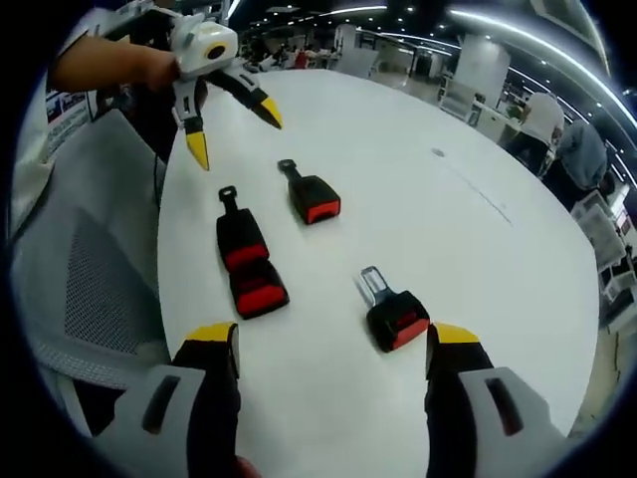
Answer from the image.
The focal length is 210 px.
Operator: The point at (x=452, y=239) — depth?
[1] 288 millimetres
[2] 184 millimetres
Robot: [1] 288 millimetres
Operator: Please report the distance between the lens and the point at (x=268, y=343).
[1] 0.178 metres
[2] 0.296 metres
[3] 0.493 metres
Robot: [1] 0.178 metres
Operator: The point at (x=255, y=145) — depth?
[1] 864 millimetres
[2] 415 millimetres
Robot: [2] 415 millimetres
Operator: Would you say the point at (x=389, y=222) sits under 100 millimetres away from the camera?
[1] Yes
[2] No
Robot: [2] No
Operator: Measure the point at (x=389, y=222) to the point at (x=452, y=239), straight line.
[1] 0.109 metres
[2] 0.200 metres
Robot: [1] 0.109 metres
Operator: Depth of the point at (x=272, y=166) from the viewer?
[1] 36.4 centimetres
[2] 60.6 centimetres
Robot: [1] 36.4 centimetres
